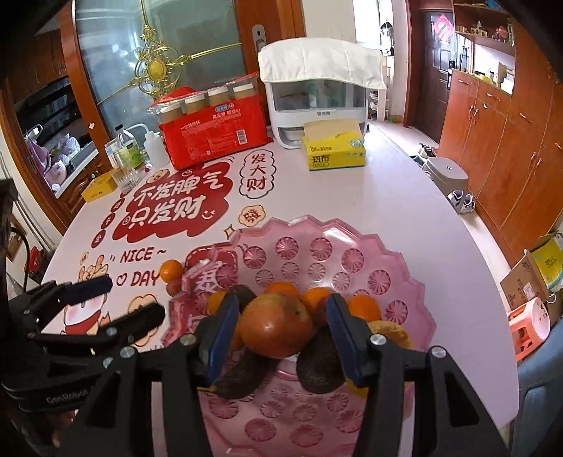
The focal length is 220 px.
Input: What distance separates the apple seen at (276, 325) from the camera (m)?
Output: 0.172 metres
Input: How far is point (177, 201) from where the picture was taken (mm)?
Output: 449 millimetres
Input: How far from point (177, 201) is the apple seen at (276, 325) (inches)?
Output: 15.8 inches
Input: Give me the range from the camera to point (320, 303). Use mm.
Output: 211 millimetres
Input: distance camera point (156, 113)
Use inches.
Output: 16.5 inches
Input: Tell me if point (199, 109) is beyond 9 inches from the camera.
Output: yes
